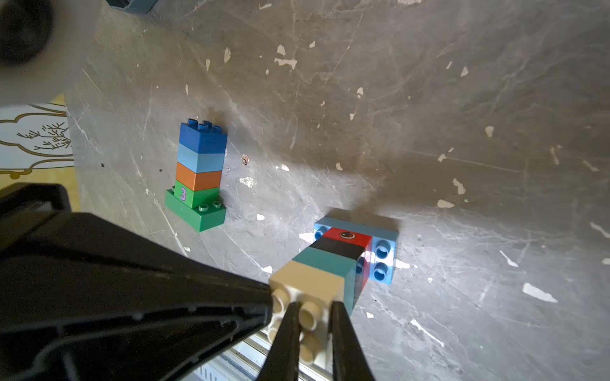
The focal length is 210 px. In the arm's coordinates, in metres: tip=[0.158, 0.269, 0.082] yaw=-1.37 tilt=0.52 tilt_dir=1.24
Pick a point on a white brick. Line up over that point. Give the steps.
White brick: pixel (307, 286)
Spot straight below the gripper: (313, 313)
Offset right in the image ≈ 0.000 m
Offset up in the image ≈ 0.015 m
Image right, in the arm's axes = (cos(yaw), sin(yaw)) = (cos(-1.37), sin(-1.37)) = (0.199, -0.980)
Image up, in the arm's axes = (-sin(yaw), cos(yaw)) = (0.980, 0.199)
Move = offset right × image right + offset up × image up = 0.000 × (0.199, -0.980) + 0.015 × (0.980, 0.199) = (0.015, 0.003) m
Goal = tip + move = (0.158, 0.269) + (0.015, 0.003) = (0.173, 0.272) m
Distance to move = √(0.015² + 0.003²) = 0.015 m
Lined up before moving (within 0.02 m)? 0.015 < 0.02, so yes
